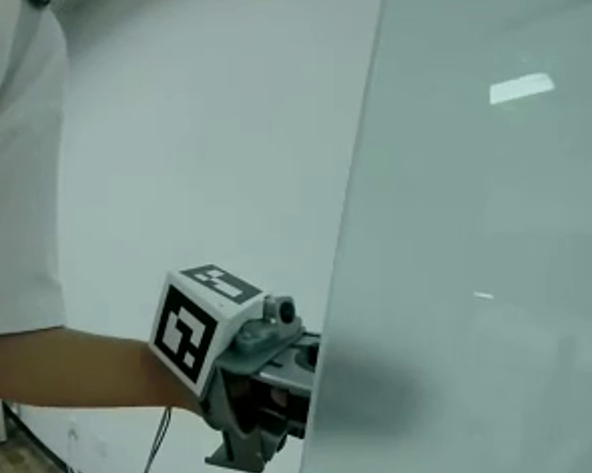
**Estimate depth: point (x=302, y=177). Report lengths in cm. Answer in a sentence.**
In this image, the depth of point (x=302, y=177) is roughly 88.2 cm.

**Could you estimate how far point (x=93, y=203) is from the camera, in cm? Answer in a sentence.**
In this image, the depth of point (x=93, y=203) is roughly 128.1 cm.

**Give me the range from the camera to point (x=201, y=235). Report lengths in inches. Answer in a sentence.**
Seen from the camera, point (x=201, y=235) lies at a depth of 38.6 in.

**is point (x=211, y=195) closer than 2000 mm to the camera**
Yes.

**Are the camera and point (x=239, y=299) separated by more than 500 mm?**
No.

